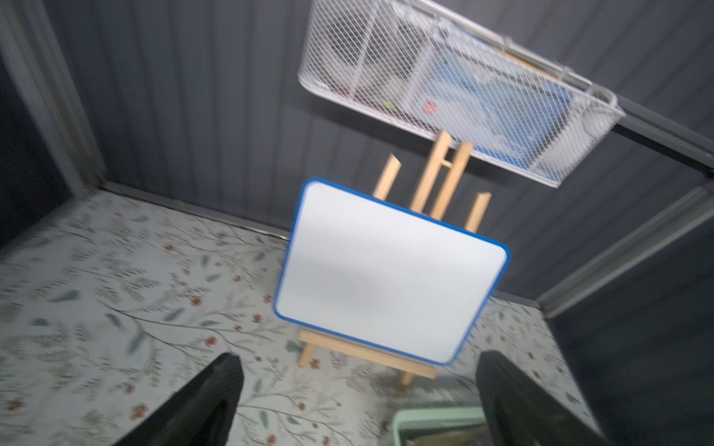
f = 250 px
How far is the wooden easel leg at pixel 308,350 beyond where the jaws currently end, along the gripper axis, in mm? Roughly 210 mm.
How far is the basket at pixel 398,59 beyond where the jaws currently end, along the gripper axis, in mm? Roughly 284 mm.
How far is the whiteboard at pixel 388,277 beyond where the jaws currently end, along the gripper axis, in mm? Roughly 225 mm.
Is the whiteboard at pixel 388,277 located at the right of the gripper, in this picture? Yes
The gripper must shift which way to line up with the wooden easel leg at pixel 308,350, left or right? Going by the photo, left.
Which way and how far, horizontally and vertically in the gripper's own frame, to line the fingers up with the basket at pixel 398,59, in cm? The alignment correction needed for the basket at pixel 398,59 in gripper coordinates is 5 cm right and 12 cm up.
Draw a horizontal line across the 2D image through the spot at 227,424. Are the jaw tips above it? Yes.
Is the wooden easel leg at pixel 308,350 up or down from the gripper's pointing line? For pointing at the wooden easel leg at pixel 308,350, the required vertical shift in gripper coordinates is down.
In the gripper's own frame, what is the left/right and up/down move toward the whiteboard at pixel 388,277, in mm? To line the gripper up with the whiteboard at pixel 388,277 in its own frame, it should move 45 mm right and 141 mm down.
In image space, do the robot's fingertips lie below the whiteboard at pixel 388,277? Yes.
